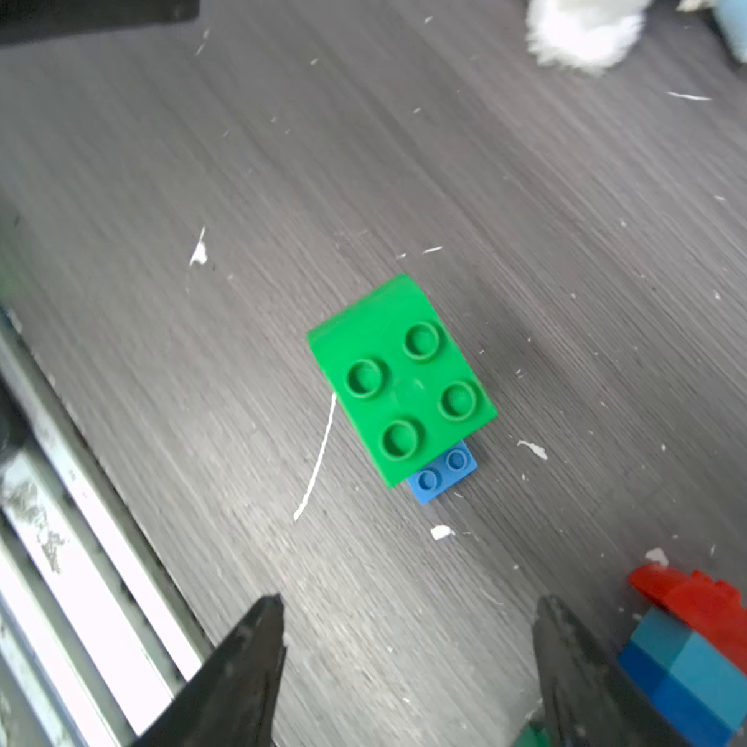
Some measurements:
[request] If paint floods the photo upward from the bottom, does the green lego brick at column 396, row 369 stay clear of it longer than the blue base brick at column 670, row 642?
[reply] Yes
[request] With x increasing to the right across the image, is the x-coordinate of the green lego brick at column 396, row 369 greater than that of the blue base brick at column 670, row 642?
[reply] No
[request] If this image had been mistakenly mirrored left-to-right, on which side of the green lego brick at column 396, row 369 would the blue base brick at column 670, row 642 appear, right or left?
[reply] Left
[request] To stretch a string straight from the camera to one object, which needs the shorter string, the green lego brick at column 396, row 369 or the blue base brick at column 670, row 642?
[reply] The green lego brick
